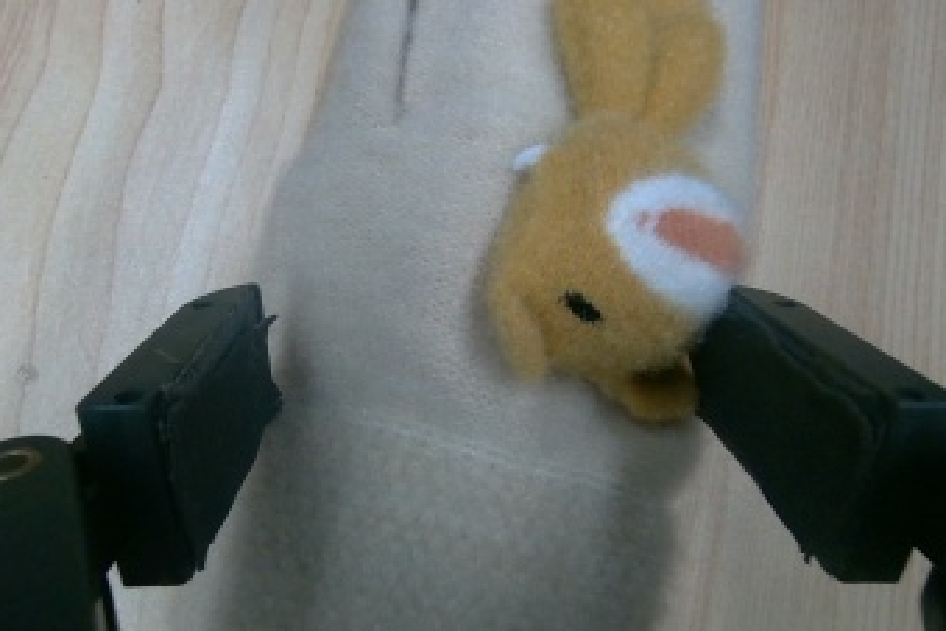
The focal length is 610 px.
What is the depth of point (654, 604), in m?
0.126
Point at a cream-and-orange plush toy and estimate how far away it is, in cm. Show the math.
Location: (618, 252)
Edge pixels: (521, 173), (740, 227)
Size in pixels = sqrt((740 - 521)^2 + (227 - 173)^2) = 226 px
True size ≈ 3.1 cm
Depth = focal length * true size / size in pixels = 610 * 3.1 / 226 = 8.4 cm
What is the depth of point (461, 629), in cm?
7.8
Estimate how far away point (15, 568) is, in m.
0.050
